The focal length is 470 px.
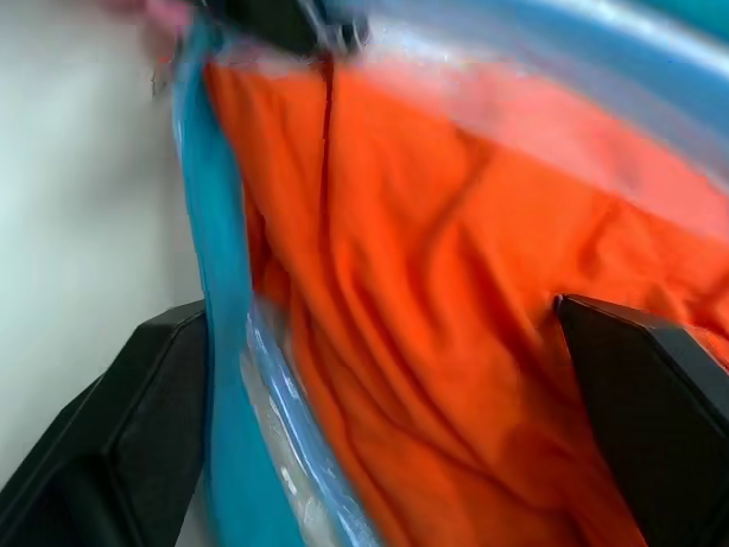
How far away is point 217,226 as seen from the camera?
0.310ft

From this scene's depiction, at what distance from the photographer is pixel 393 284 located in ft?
0.299

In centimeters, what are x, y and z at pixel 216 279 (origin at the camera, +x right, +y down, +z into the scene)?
(-2.9, 0.1, 9.2)

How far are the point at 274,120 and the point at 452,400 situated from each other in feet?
0.213

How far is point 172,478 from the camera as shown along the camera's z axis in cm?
7.0

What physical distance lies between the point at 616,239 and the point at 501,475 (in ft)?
0.188

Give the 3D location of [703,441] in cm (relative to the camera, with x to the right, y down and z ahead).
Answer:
(4.4, 2.2, 6.1)

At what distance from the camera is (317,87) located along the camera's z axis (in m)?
0.098

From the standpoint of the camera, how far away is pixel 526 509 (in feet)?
0.282

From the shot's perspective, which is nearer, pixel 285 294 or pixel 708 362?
pixel 708 362

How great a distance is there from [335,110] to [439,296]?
4.4 cm

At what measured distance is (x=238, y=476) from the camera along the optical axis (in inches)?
3.37

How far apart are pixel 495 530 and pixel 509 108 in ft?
0.299

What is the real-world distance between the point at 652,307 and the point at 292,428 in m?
0.079

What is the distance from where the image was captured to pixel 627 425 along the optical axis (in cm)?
7.5

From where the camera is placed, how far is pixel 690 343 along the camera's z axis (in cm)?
7.1

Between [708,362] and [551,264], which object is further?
[551,264]

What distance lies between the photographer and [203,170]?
0.096 meters

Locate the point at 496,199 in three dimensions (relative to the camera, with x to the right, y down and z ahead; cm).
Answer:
(2.8, -1.6, 10.0)

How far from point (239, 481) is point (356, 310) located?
0.125 ft
